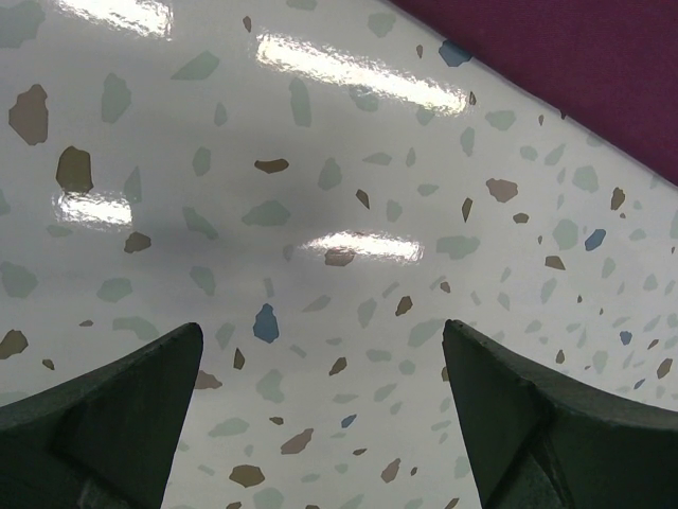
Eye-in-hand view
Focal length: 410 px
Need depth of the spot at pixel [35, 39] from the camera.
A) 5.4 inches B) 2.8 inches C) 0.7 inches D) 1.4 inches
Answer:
A)
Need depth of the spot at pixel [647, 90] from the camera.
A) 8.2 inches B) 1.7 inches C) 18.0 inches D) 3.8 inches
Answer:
A)
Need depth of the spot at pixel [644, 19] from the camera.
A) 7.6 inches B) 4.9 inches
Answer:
A)
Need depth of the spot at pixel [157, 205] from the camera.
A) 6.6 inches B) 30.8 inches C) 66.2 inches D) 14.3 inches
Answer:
A)
